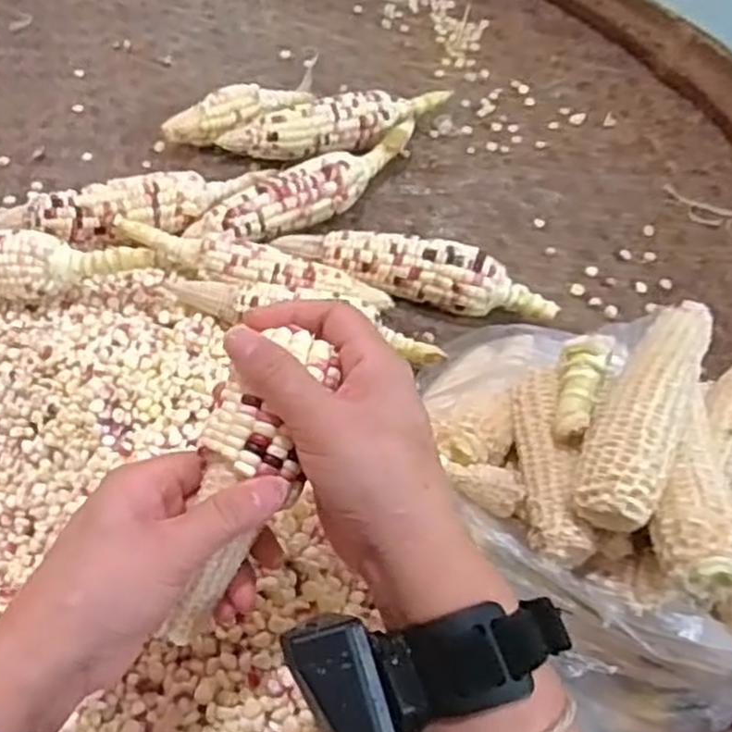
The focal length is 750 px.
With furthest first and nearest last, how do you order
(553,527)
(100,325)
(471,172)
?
(471,172) > (100,325) > (553,527)

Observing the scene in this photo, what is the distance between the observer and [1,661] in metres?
0.250

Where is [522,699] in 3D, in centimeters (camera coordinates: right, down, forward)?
(5.6, 12.5, 28.1)

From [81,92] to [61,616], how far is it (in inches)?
25.83

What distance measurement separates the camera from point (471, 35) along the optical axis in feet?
3.113

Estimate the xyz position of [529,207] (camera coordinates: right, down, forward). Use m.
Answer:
(0.140, -0.140, 0.762)

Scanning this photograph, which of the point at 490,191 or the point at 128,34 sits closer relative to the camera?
the point at 490,191

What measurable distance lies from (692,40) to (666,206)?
0.186 m

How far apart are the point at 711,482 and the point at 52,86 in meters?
0.711

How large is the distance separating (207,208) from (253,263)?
79 millimetres

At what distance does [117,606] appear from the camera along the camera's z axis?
269 mm

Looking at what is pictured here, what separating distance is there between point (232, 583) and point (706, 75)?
73.2 cm

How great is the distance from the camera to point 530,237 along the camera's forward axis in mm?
738

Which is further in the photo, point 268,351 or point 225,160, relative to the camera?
point 225,160

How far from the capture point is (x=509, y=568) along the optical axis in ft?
1.312

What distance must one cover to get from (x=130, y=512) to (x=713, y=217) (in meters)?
0.653

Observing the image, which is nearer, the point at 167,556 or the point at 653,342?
the point at 167,556

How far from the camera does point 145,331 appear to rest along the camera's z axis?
55.3 cm

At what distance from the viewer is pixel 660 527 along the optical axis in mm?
382

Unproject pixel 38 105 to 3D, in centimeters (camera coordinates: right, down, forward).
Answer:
(-33.6, -26.3, 74.1)

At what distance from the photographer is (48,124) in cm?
72.4

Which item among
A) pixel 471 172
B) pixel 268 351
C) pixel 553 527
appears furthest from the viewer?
pixel 471 172

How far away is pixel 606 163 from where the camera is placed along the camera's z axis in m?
0.826
